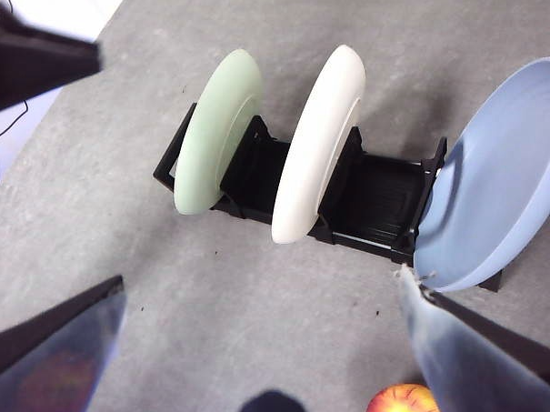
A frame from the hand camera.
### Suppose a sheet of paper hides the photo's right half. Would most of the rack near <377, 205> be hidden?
Yes

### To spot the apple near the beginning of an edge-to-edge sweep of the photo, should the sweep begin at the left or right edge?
Right

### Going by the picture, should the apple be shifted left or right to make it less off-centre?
Left

